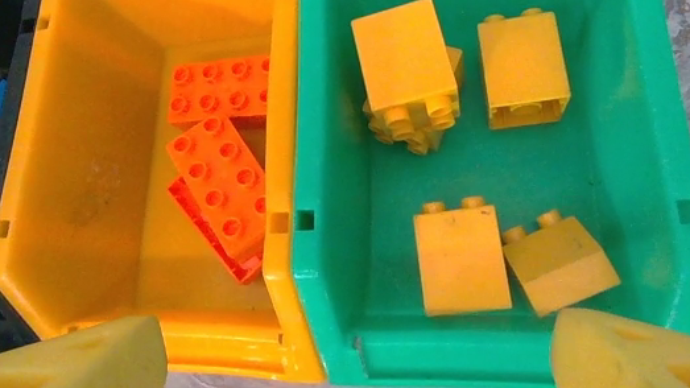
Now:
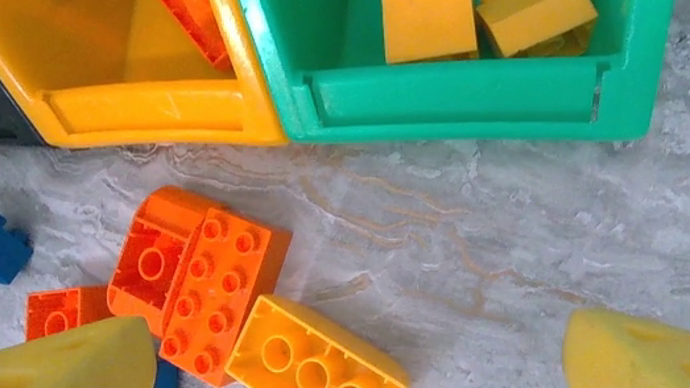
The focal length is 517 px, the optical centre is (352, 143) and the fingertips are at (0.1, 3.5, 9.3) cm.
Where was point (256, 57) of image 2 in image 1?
[309, 331]
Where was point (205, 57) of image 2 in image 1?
[229, 271]
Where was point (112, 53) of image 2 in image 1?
[129, 259]
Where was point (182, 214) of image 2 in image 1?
out of view
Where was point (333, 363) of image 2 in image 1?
out of view
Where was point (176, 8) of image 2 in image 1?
[197, 218]
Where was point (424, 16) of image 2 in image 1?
[459, 271]
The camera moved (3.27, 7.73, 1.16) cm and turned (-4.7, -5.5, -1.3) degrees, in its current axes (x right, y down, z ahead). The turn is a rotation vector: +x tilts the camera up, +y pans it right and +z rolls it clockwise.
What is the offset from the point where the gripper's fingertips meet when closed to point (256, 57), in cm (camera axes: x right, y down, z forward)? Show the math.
In image 1: (309, 331)
Lens distortion: small
With the camera's turn undone = (309, 331) rotated by (4.7, 5.5, 1.3) degrees = (356, 283)
Parallax in y = 283 - 57 = 226 px
Pixels from centre = 283 - 143 = 140 px
Depth = (focal length * move down - pixels from centre * move ahead) / parallax = (517 * 7.73 - 140 * 1.16) / 226 = (3996.41 - 162.4) / 226 = 3834.01 / 226 = 17.0 cm
Right of the camera = (x - centre x) * depth / focal length = (256 - 352) * 17.0 / 517 = -3.2 cm
Down from the camera = (y - centre y) * depth / focal length = (57 - 143) * 17.0 / 517 = -2.8 cm
From the fingertips = (right, down, depth) - fingertips = (-3.2, -2.8, 17.0) - (0.1, 3.5, 9.3) = (-3.3, -6.3, 7.7) cm
Between the fingers? no
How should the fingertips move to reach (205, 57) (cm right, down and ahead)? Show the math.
In image 1: (229, 271)
Lens distortion: small
With the camera's turn undone = (229, 271) rotated by (4.7, 5.5, 1.3) degrees = (280, 223)
Parallax in y = 223 - 57 = 166 px
Pixels from centre = 223 - 143 = 80 px
Depth = (focal length * move down - pixels from centre * move ahead) / parallax = (517 * 7.73 - 80 * 1.16) / 166 = (3996.41 - 92.8) / 166 = 3903.61 / 166 = 23.5 cm
Right of the camera = (x - centre x) * depth / focal length = (205 - 352) * 23.5 / 517 = -6.7 cm
Down from the camera = (y - centre y) * depth / focal length = (57 - 143) * 23.5 / 517 = -3.9 cm
From the fingertips = (right, down, depth) - fingertips = (-6.7, -3.9, 23.5) - (0.1, 3.5, 9.3) = (-6.8, -7.4, 14.2) cm
Between the fingers? no
